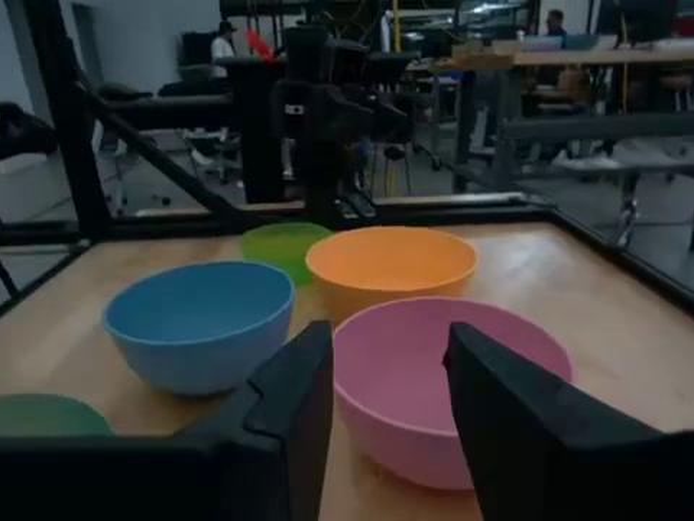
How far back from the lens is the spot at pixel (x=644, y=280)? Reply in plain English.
As far as I can tell, the spot at pixel (x=644, y=280) is 21.6 inches from the camera.
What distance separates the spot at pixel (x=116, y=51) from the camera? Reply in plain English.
The spot at pixel (x=116, y=51) has a depth from the camera of 176.2 inches.
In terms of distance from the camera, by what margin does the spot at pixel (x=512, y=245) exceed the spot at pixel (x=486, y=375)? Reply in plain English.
In this image, the spot at pixel (x=512, y=245) is behind the spot at pixel (x=486, y=375) by roughly 23.6 inches.
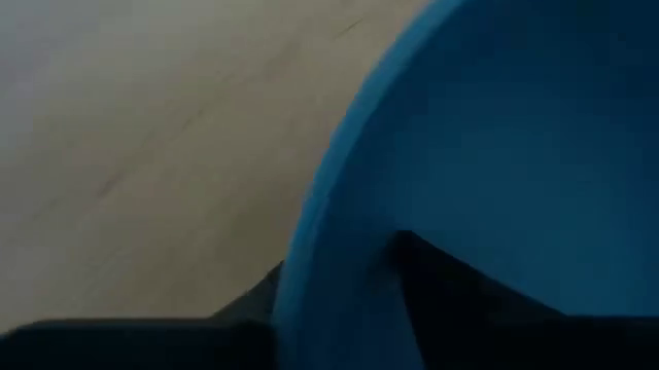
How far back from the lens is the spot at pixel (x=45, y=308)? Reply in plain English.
As far as I can tell, the spot at pixel (x=45, y=308) is 3.8 inches from the camera.
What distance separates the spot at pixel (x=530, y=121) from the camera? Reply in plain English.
The spot at pixel (x=530, y=121) has a depth from the camera of 4.5 inches.
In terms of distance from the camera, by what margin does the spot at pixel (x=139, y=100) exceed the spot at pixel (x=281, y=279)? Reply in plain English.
In this image, the spot at pixel (x=139, y=100) is behind the spot at pixel (x=281, y=279) by roughly 1.4 inches.
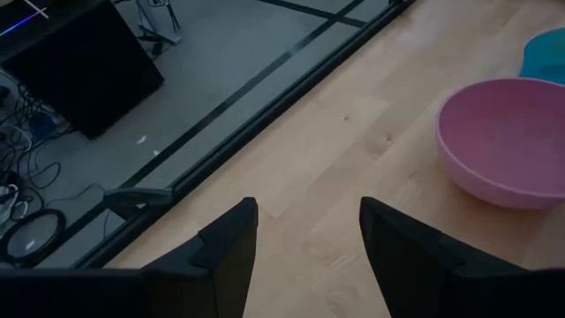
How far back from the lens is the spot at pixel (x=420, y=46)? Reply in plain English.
As far as I can tell, the spot at pixel (x=420, y=46) is 19.4 inches from the camera.
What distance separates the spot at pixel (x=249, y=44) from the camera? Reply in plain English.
The spot at pixel (x=249, y=44) has a depth from the camera of 80.6 inches.
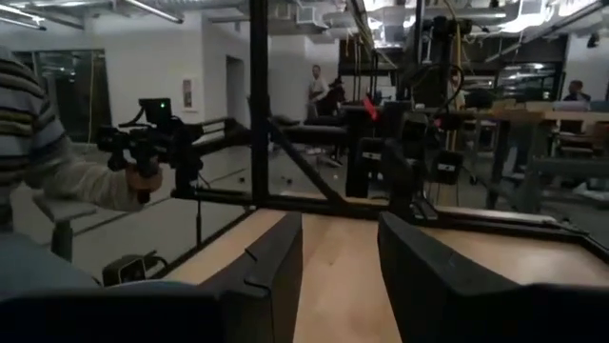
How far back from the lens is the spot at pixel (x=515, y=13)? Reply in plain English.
As far as I can tell, the spot at pixel (x=515, y=13) is 144.6 inches from the camera.
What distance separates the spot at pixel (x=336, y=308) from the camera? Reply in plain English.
The spot at pixel (x=336, y=308) has a depth from the camera of 16.7 inches.
